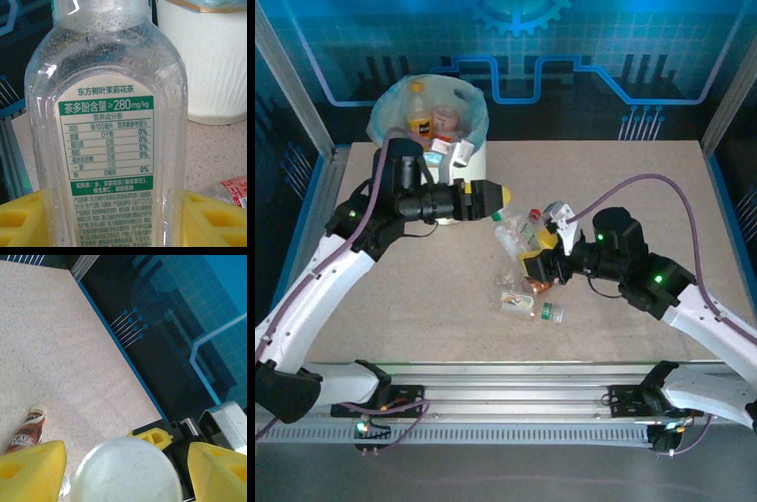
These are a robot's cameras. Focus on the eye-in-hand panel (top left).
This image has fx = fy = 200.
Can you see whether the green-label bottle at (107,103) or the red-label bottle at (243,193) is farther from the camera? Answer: Given the green-label bottle at (107,103) and the red-label bottle at (243,193), the farther one from the lens is the red-label bottle.
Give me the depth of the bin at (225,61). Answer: Along the camera's viewing axis, the bin at (225,61) is 33.1 cm out.
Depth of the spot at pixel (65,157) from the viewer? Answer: The distance from the camera to the spot at pixel (65,157) is 6.4 cm.
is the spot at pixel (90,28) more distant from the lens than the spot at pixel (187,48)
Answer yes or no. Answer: No.
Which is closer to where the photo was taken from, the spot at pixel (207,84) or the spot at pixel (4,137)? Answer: Comparing the spot at pixel (207,84) and the spot at pixel (4,137), the smaller distance from the camera belongs to the spot at pixel (207,84).
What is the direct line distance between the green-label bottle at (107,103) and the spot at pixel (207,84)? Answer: As the crow flies, the green-label bottle at (107,103) to the spot at pixel (207,84) is 36.0 cm.
